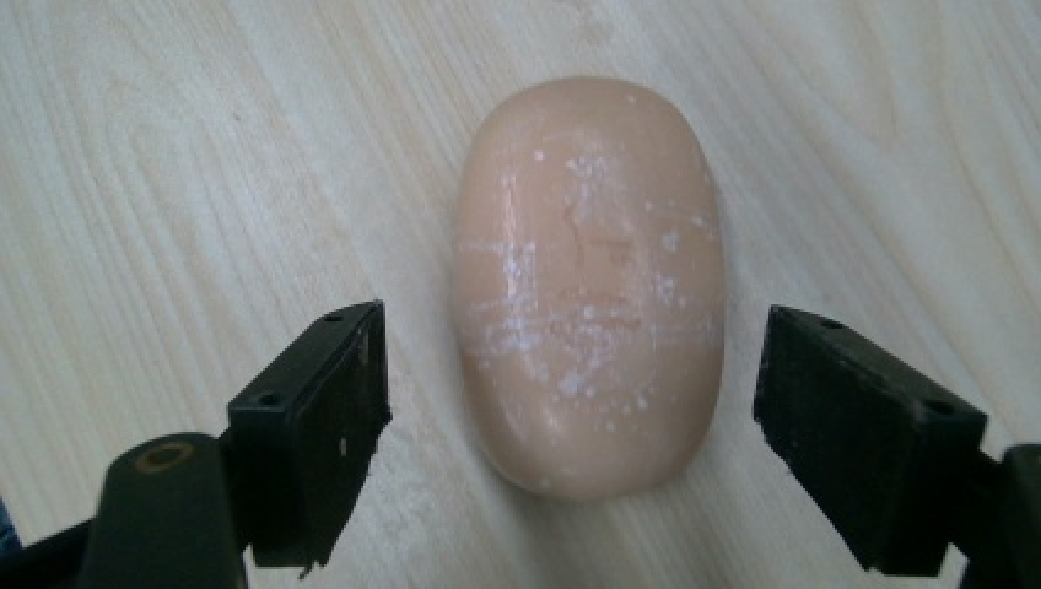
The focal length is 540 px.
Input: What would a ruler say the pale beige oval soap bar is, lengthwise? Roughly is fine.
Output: 89 millimeters.
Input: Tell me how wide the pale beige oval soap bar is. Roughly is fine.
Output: 56 millimeters.
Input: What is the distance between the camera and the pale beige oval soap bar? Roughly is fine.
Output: 106 millimeters.
